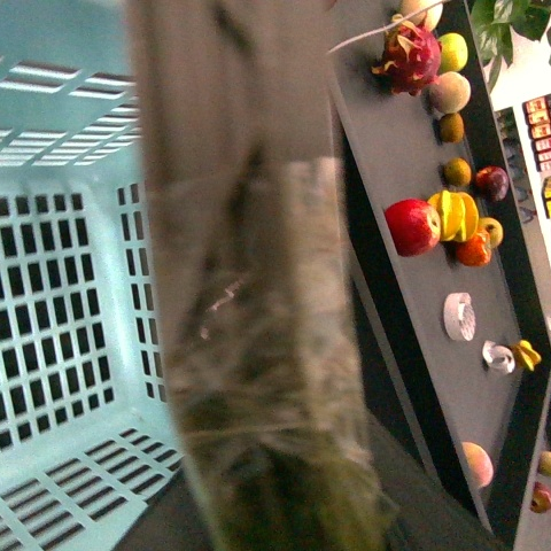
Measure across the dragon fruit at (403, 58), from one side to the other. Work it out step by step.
Physical size ≈ 10.2 cm
Edges: (385, 50), (436, 72)
Size in the image = √((436 - 385)² + (72 - 50)²) = 56 px
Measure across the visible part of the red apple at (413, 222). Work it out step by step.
Physical size ≈ 9.2 cm
Edges: (406, 200), (424, 252)
Size in the image = √((424 - 406)² + (252 - 200)²) = 55 px
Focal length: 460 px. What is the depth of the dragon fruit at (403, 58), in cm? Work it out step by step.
Distance = focal length × physical size / size in the image = 460 × 10.2 / 56 = 83.8 cm
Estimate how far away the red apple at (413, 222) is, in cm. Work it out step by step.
Distance = focal length × physical size / size in the image = 460 × 9.2 / 55 = 76.9 cm
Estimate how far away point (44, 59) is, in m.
0.18
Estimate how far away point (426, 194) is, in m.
0.93
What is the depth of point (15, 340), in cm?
32.5
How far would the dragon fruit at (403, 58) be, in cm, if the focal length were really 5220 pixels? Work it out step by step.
Distance = focal length × physical size / size in the image = 5220 × 10.2 / 56 = 950.8 cm
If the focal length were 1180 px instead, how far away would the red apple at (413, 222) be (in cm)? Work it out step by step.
Distance = focal length × physical size / size in the image = 1180 × 9.2 / 55 = 197.4 cm
